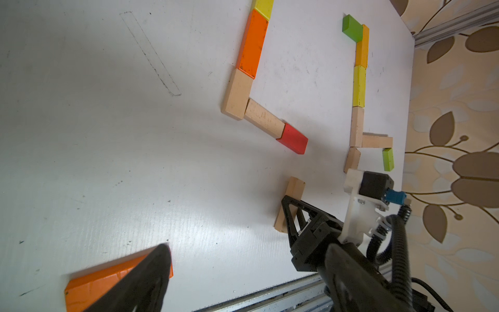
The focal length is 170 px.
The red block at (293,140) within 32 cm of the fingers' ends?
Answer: Yes
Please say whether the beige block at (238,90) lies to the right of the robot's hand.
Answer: No
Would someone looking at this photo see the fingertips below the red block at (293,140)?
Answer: Yes
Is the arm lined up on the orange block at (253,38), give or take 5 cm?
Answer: No
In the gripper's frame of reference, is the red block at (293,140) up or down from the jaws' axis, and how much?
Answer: 2.3 cm down
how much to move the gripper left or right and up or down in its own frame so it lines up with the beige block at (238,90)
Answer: 1.3 cm left, 5.5 cm up
